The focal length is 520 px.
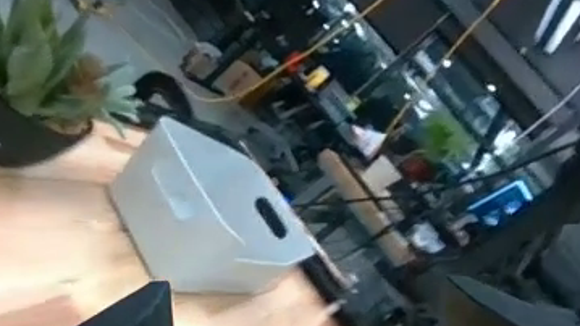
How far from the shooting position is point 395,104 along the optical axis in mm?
4509

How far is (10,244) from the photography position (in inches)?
12.19

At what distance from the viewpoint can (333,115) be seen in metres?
4.103

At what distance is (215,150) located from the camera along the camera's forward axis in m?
0.548

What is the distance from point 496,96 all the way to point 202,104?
7.843ft

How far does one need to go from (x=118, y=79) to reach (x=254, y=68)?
4.388 m

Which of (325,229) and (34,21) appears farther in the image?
(325,229)

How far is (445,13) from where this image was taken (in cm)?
455.3

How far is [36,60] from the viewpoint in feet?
0.972

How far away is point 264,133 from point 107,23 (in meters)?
1.569

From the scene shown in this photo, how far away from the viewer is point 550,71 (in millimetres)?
4340

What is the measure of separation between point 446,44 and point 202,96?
206.9 cm

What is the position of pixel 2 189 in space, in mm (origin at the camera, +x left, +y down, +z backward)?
(193, 18, -339)

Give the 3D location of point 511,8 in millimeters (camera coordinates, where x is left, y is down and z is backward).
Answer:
(-1766, -1227, -4427)

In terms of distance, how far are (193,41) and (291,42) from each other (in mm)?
1496

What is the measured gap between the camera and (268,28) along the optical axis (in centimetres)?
437.5

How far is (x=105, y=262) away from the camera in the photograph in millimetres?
380

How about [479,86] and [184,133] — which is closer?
[184,133]

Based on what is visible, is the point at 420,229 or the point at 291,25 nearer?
the point at 420,229

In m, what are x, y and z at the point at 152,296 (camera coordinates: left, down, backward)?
(0.025, 0.024, -0.092)

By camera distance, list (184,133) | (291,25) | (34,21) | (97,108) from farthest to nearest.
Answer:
(291,25) → (184,133) → (97,108) → (34,21)

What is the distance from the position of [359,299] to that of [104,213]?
1.532 ft

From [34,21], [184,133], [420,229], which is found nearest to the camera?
[34,21]
